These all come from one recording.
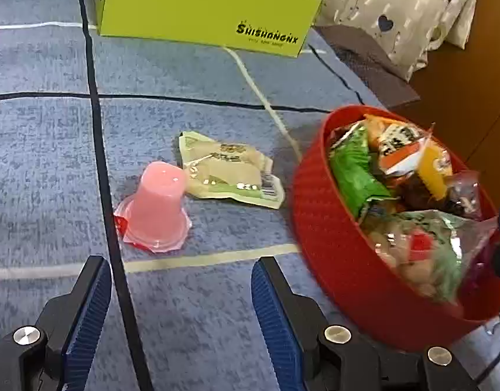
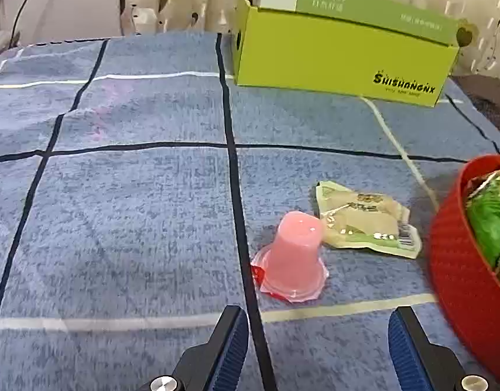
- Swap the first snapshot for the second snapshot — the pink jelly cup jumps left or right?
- right
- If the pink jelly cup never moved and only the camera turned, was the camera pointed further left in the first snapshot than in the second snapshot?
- no
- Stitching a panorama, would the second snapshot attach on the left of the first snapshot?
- yes
